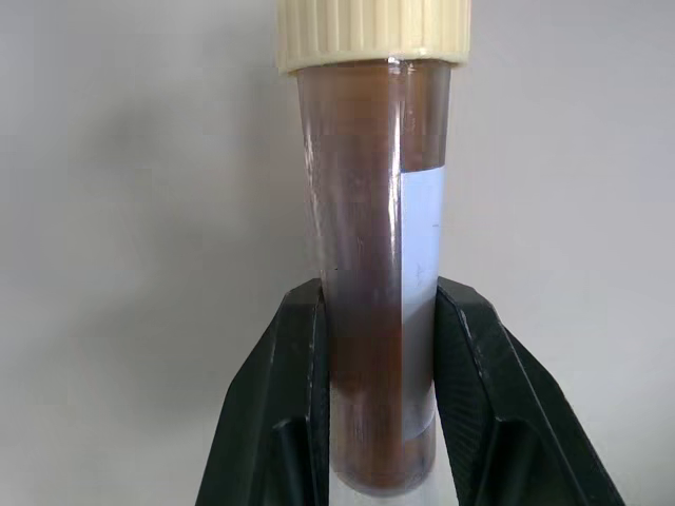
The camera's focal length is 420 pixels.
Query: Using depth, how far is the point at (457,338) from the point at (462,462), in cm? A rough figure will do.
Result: 2 cm
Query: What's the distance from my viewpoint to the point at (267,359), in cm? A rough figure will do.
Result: 7 cm
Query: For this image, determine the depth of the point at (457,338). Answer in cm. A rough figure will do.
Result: 7 cm
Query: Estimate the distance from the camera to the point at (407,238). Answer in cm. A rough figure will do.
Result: 7 cm
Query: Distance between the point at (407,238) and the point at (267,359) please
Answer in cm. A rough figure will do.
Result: 3 cm
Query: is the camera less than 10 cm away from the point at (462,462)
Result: yes
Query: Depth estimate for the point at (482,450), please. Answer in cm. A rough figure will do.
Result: 6 cm
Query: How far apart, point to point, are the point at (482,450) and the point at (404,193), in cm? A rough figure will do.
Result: 4 cm
